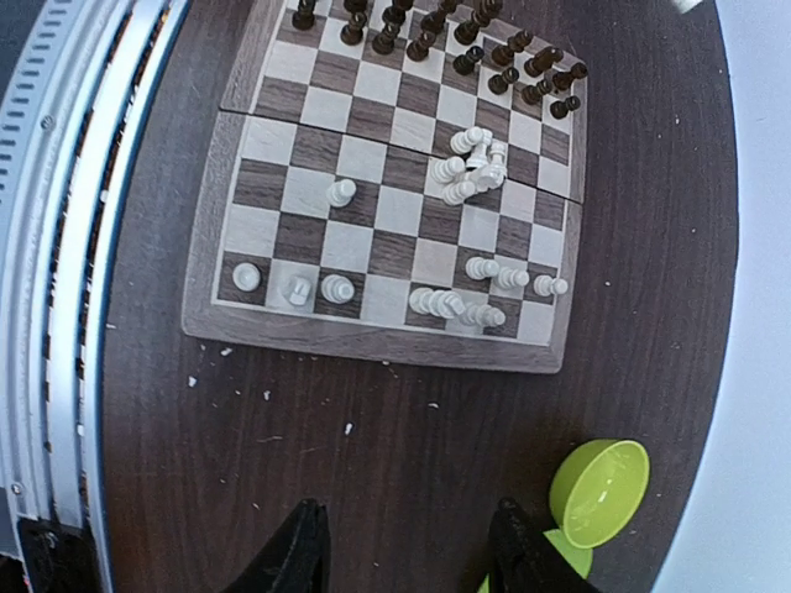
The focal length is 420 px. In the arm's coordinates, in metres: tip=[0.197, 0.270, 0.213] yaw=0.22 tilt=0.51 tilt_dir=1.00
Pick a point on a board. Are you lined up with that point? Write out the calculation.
Board: pixel (336, 111)
Where the gripper would land: (297, 359)
Offset right in the image ≈ 0.025 m
Offset up in the image ≈ 0.166 m
Image right, in the arm's axes = (cos(yaw), sin(yaw)) = (cos(0.22), sin(0.22)) = (0.976, 0.218)
Image up, in the arm's axes = (-sin(yaw), cos(yaw)) = (-0.218, 0.976)
Move = offset right × image right + offset up × image up = 0.025 × (0.976, 0.218) + 0.166 × (-0.218, 0.976) = (-0.012, 0.167) m
Goal = tip + move = (0.197, 0.270) + (-0.012, 0.167) = (0.185, 0.437) m
Length of the move = √((-0.012)² + 0.167²) = 0.167 m
Lined up (within 0.02 m)? 0.167 ≥ 0.02, so no
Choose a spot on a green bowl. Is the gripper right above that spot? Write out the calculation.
Green bowl: pixel (600, 484)
Where the gripper would land: (297, 359)
Offset right in the image ≈ 0.282 m
Offset up in the image ≈ -0.161 m
Image right, in the arm's axes = (cos(yaw), sin(yaw)) = (cos(0.22), sin(0.22)) = (0.976, 0.218)
Image up, in the arm's axes = (-sin(yaw), cos(yaw)) = (-0.218, 0.976)
Move = offset right × image right + offset up × image up = 0.282 × (0.976, 0.218) + (-0.161) × (-0.218, 0.976) = (0.310, -0.096) m
Goal = tip + move = (0.197, 0.270) + (0.310, -0.096) = (0.507, 0.174) m
Length of the move = √(0.310² + (-0.096)²) = 0.325 m
Lined up (within 0.02 m)? 0.325 ≥ 0.02, so no
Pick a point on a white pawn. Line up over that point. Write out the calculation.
White pawn: pixel (545, 284)
Where the gripper would land: (297, 359)
Offset right in the image ≈ 0.179 m
Offset up in the image ≈ 0.047 m
Image right, in the arm's axes = (cos(yaw), sin(yaw)) = (cos(0.22), sin(0.22)) = (0.976, 0.218)
Image up, in the arm's axes = (-sin(yaw), cos(yaw)) = (-0.218, 0.976)
Move = offset right × image right + offset up × image up = 0.179 × (0.976, 0.218) + 0.047 × (-0.218, 0.976) = (0.164, 0.085) m
Goal = tip + move = (0.197, 0.270) + (0.164, 0.085) = (0.361, 0.355) m
Length of the move = √(0.164² + 0.085²) = 0.185 m
Lined up to begin with (within 0.02 m)? 0.185 ≥ 0.02, so no
